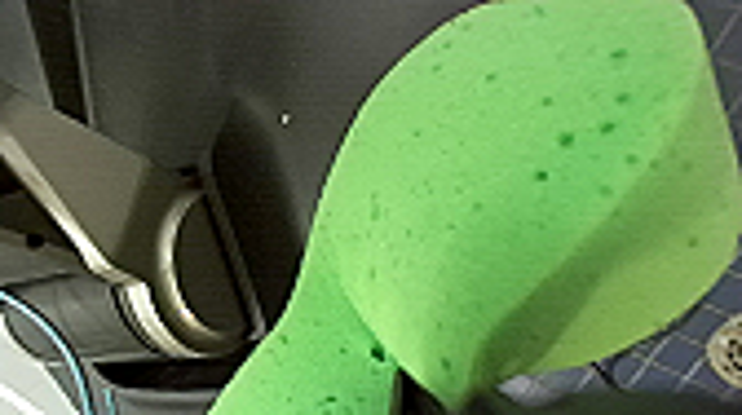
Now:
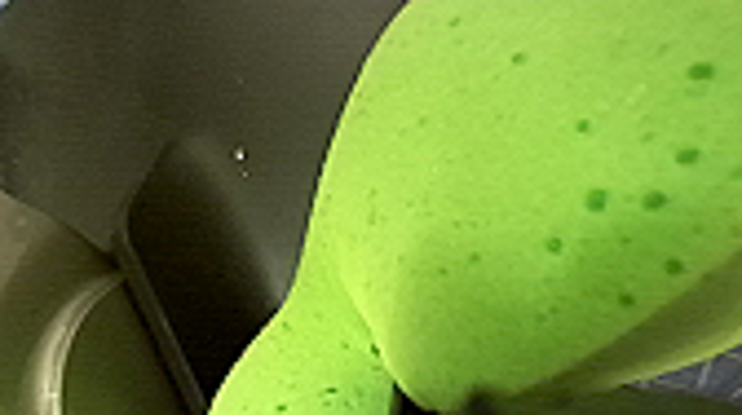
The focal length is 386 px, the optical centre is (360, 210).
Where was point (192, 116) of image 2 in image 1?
[252, 83]
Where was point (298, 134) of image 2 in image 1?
[328, 111]
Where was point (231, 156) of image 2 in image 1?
[279, 119]
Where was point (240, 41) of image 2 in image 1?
[295, 35]
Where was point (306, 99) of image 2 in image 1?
[337, 87]
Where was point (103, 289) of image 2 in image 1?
[192, 199]
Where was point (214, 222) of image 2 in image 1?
[262, 164]
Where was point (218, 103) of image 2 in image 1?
[273, 77]
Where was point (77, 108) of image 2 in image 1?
[155, 52]
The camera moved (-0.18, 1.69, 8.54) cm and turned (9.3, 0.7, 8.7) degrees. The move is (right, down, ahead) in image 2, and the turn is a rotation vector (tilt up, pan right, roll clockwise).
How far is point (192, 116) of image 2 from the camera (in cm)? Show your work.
In image 1: (252, 83)
Lens distortion: small
With the camera's turn undone = (252, 83) rotated by (-9.3, -0.7, -8.7) degrees = (238, 166)
Parallax in y = 166 - 116 = 50 px
Pixels from centre = 166 - 210 = -44 px
Depth = (focal length * move down - pixels from centre * move ahead) / parallax = (386 * 1.69 - (-44) * 8.54) / 50 = (652.34 - (-375.76)) / 50 = 1028.1 / 50 = 20.6 cm
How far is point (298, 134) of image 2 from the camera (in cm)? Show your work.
In image 1: (328, 111)
Lens distortion: small
With the camera's turn undone = (328, 111) rotated by (-9.3, -0.7, -8.7) degrees = (315, 181)
Parallax in y = 181 - 134 = 47 px
Pixels from centre = 181 - 210 = -29 px
Depth = (focal length * move down - pixels from centre * move ahead) / parallax = (386 * 1.69 - (-29) * 8.54) / 47 = (652.34 - (-247.66)) / 47 = 900 / 47 = 19.1 cm
